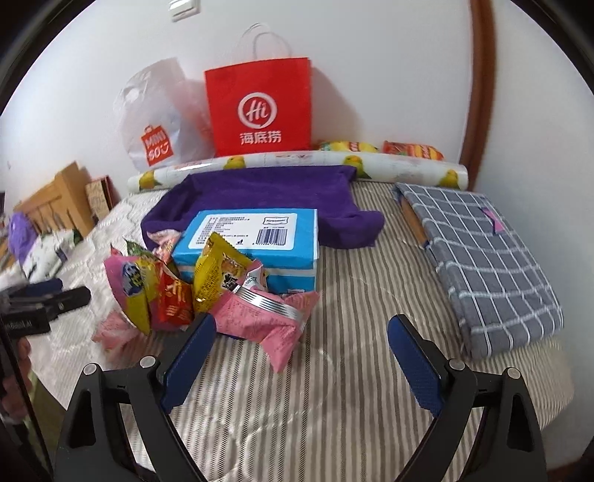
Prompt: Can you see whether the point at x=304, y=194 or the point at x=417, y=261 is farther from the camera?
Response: the point at x=304, y=194

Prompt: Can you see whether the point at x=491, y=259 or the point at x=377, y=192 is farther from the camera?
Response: the point at x=377, y=192

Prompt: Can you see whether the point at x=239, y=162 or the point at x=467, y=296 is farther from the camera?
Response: the point at x=239, y=162

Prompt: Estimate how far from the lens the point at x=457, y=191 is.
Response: 37.8 cm

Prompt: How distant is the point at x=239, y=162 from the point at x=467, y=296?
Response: 46.2 cm

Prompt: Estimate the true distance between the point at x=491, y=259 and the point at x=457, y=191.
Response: 19.3 cm

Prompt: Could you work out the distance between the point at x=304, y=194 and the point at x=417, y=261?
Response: 23.2 cm

